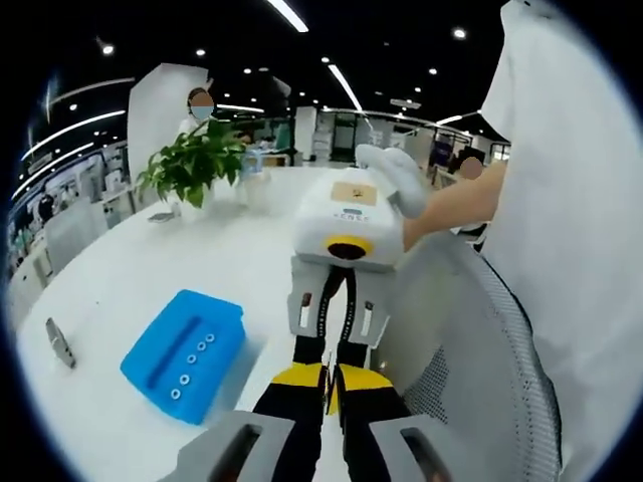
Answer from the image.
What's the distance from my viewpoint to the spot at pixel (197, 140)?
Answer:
47.5 centimetres.
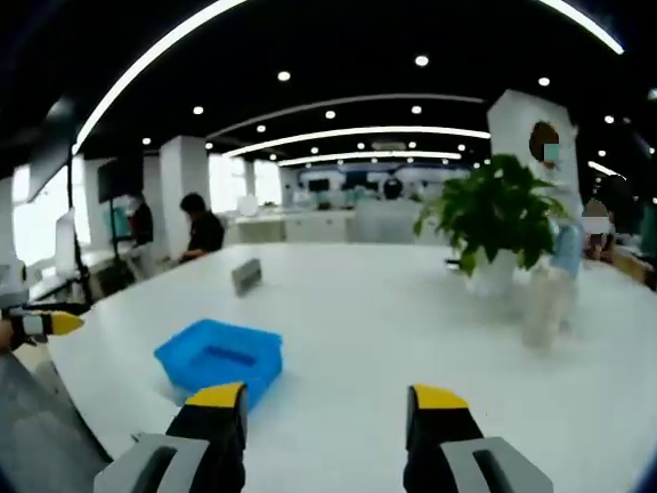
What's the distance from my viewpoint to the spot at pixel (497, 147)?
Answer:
254.8 centimetres.
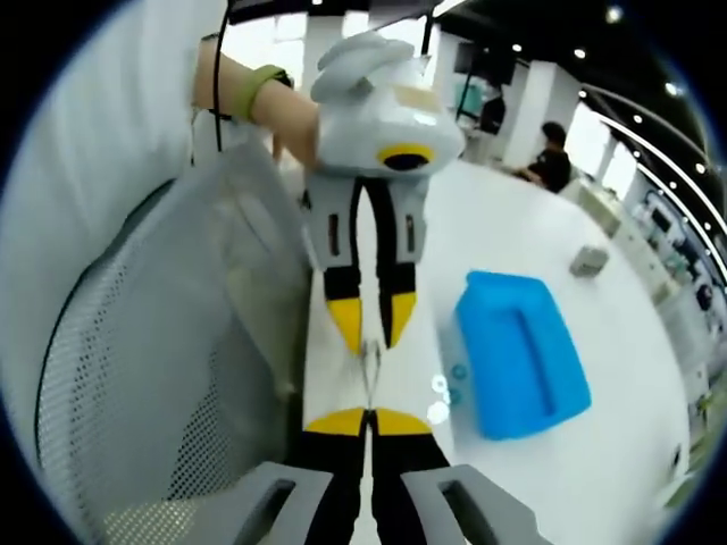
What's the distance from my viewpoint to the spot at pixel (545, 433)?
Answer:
17.1 centimetres.
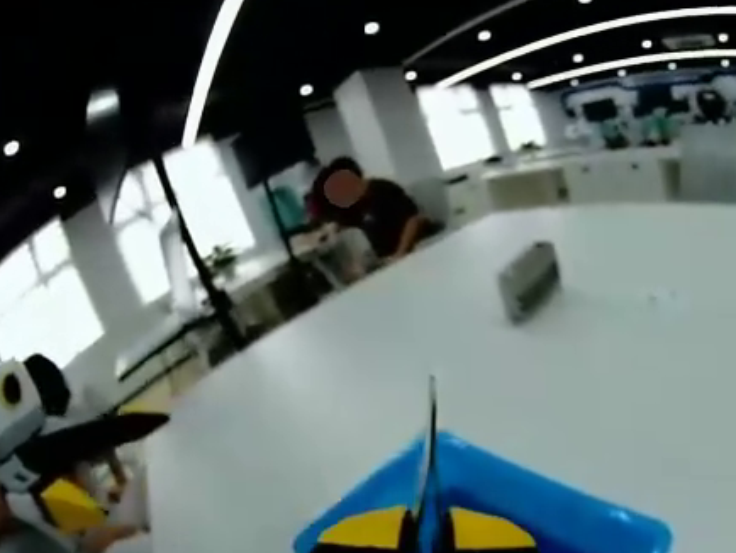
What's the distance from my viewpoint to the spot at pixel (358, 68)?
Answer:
363.3 centimetres.
